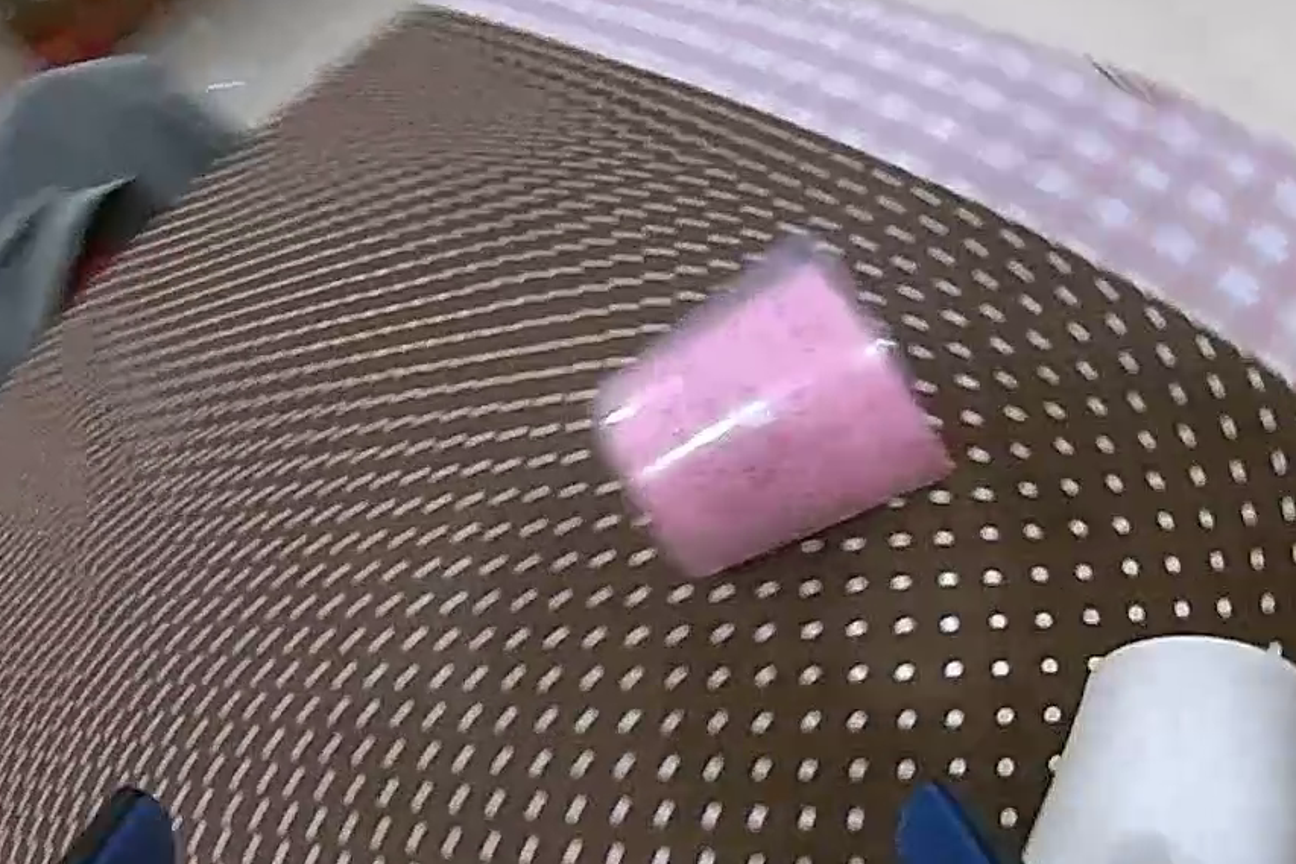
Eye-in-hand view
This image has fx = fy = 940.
Operator: To pick up the pink cup near x=772, y=419, how wide is it across? Use centimetres. Answer in a sentence.
Robot: To grasp the pink cup near x=772, y=419, the gripper must open about 6.5 cm.
Operator: For the pink cup near x=772, y=419 and the white paper cup near x=1178, y=810, which is farther from the camera? Answer in a sentence.
Robot: In this photo, of the pink cup near x=772, y=419 and the white paper cup near x=1178, y=810, the more distant one is the pink cup.
Operator: Measure the straight-line distance from the white paper cup near x=1178, y=810 to the pink cup near x=772, y=419. Use centimetres. Answer in a sentence.
Robot: The estimated distance from the pink cup near x=772, y=419 to the white paper cup near x=1178, y=810 is 11.1 cm.
